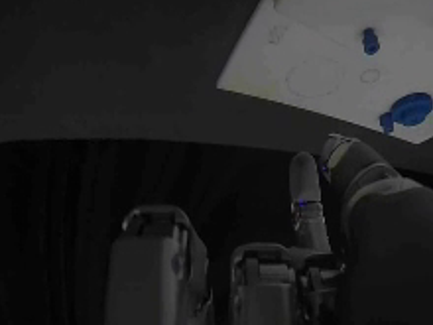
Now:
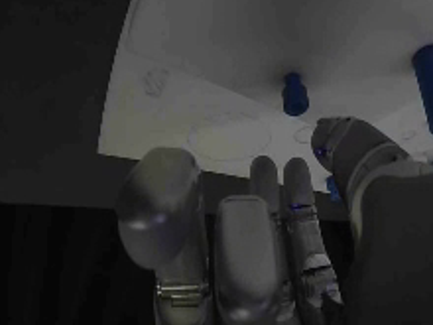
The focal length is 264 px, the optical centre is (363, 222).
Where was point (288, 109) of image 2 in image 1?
[366, 50]
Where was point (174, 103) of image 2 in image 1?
[284, 49]
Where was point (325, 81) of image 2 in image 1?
[389, 33]
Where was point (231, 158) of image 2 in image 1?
[314, 94]
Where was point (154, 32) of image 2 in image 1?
[294, 0]
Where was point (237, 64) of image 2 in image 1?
[337, 22]
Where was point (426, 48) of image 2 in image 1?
out of view
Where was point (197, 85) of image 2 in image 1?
[303, 37]
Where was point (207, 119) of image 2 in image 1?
[304, 61]
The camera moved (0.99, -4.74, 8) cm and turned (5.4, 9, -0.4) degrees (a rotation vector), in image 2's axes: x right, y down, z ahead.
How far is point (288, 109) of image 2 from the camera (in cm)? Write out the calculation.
Same point in image 1: (366, 50)
Lens distortion: too large to triangulate
Estimated depth ≈ 12.1 cm
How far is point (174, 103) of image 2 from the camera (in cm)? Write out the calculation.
Same point in image 1: (284, 49)
Lens distortion: too large to triangulate
Estimated depth ≈ 12.5 cm
